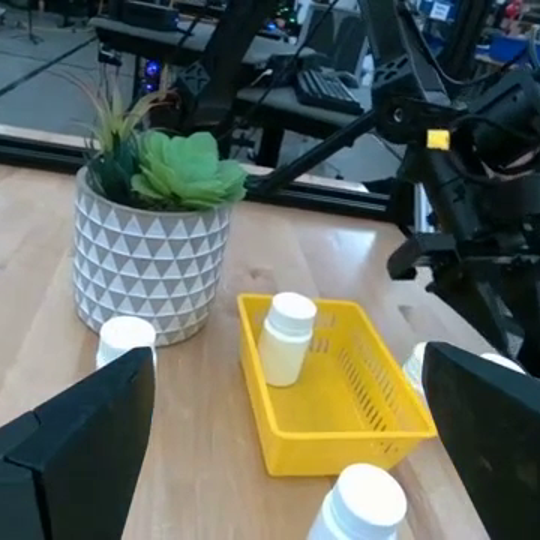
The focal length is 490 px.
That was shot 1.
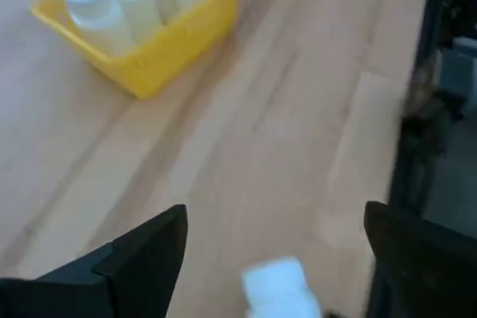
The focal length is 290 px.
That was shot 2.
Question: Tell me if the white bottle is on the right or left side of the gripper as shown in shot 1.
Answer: right

